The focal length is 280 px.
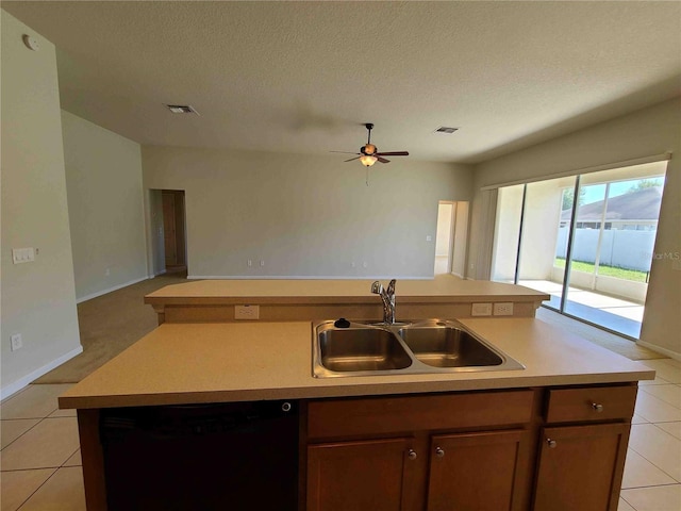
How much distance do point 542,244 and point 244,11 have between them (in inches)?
274

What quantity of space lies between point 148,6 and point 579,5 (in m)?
2.87

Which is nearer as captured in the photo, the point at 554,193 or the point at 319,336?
the point at 319,336

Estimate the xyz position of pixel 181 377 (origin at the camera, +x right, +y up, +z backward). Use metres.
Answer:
(-0.52, -0.40, -0.92)

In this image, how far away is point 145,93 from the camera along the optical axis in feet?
10.7

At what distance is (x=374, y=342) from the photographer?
4.56ft

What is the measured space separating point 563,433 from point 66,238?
12.4ft

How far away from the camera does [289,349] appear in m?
1.14

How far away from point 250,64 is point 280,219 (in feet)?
12.3

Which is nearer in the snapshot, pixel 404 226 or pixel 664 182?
pixel 664 182

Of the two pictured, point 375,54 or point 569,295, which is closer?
point 375,54

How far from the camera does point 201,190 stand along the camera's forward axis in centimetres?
592

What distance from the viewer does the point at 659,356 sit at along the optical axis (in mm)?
3059

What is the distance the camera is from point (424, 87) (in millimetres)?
2951

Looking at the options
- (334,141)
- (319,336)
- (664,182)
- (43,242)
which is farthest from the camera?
(334,141)

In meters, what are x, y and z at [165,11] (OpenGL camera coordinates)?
(-1.23, 1.72, -1.99)

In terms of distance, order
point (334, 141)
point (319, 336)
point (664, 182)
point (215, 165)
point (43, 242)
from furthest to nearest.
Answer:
point (215, 165) > point (334, 141) > point (664, 182) > point (43, 242) > point (319, 336)

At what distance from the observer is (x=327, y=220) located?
6.33 m

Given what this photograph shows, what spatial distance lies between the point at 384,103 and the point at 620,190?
4.04m

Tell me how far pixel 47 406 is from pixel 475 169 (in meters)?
7.71

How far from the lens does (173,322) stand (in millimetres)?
1396

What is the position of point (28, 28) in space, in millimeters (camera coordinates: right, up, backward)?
(-2440, 1775, -2203)

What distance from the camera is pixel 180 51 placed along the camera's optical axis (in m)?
2.44
